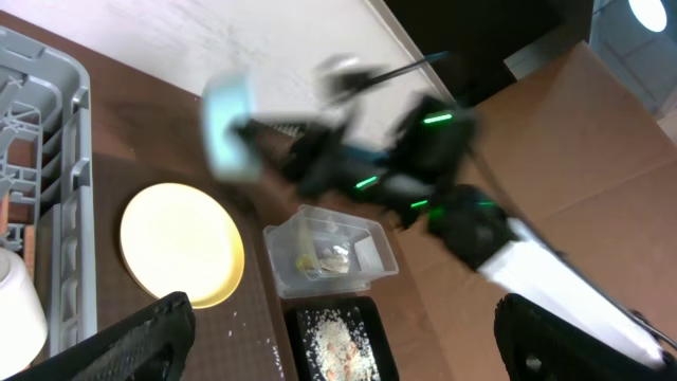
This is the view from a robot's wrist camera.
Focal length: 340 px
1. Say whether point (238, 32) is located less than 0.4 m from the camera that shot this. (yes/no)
no
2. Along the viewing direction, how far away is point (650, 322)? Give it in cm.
79.9 cm
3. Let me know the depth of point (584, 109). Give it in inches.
37.5 in
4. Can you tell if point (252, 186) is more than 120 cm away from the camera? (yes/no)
no
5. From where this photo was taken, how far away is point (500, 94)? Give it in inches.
42.7 in
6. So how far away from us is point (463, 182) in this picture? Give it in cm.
108.8 cm
